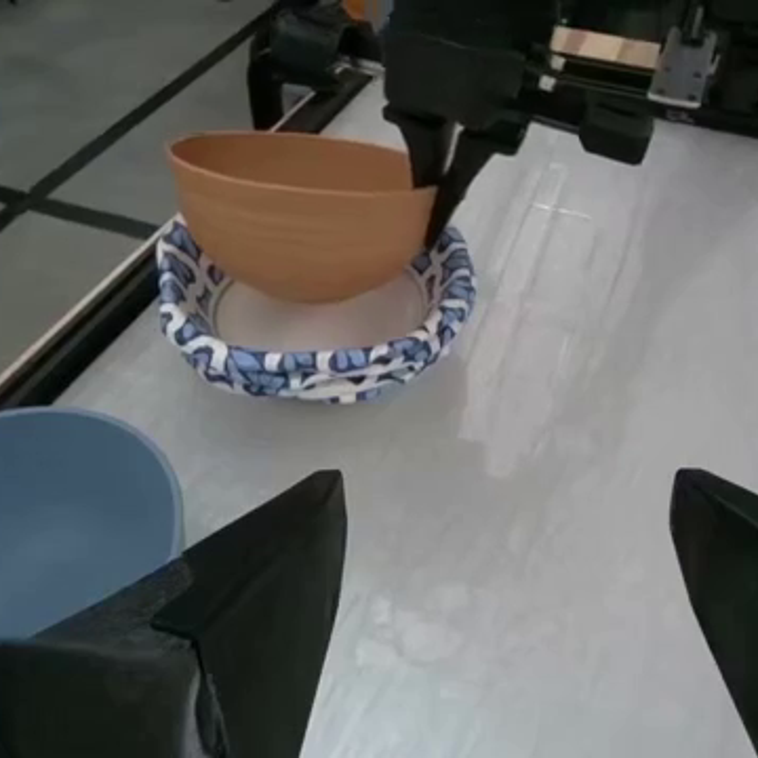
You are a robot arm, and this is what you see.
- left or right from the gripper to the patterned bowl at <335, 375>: Left
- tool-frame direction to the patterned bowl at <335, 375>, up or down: Down
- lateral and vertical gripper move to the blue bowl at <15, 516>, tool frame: Left: 22 cm, down: 12 cm
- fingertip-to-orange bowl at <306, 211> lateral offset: Left: 8 cm
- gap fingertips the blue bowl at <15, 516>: 32 cm
